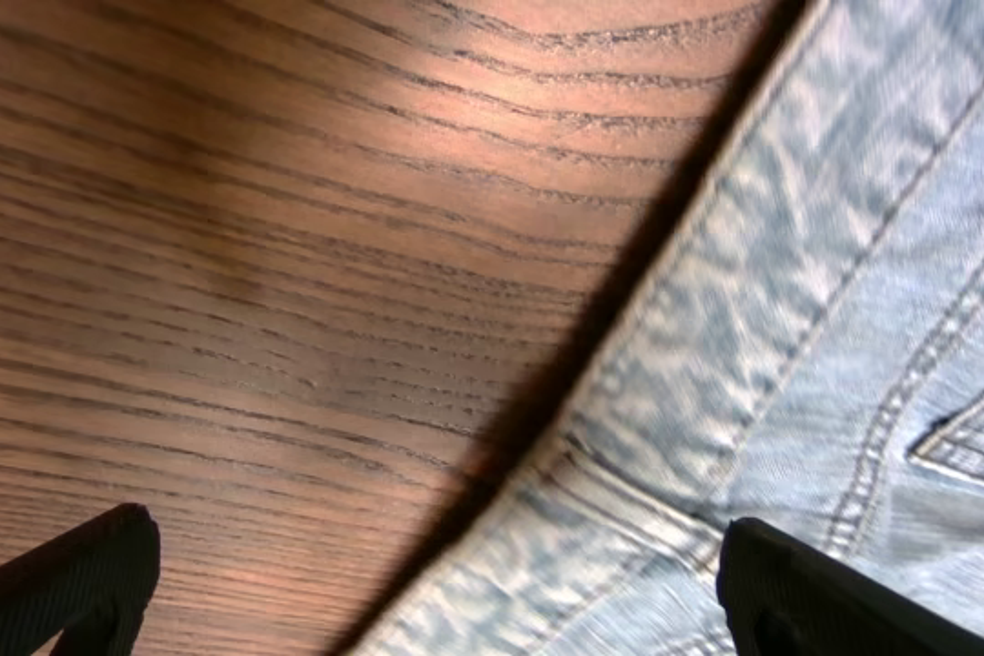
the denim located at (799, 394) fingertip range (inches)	4
